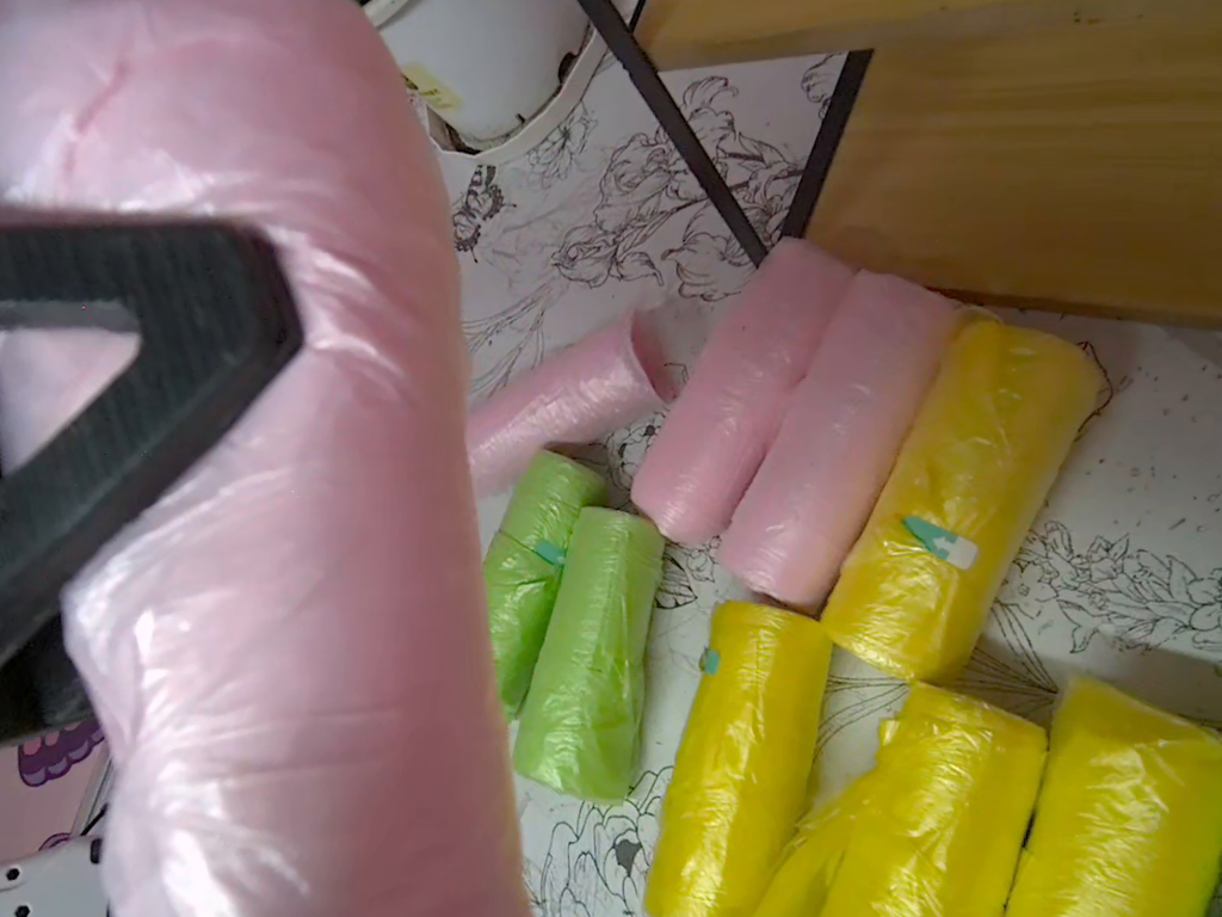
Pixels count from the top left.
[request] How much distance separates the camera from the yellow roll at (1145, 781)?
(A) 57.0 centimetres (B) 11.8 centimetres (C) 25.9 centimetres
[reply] C
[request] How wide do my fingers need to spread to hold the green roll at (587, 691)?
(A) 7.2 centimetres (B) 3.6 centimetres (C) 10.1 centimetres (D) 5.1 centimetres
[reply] D
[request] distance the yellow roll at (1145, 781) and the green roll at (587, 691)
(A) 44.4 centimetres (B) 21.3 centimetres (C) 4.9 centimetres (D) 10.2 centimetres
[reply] B
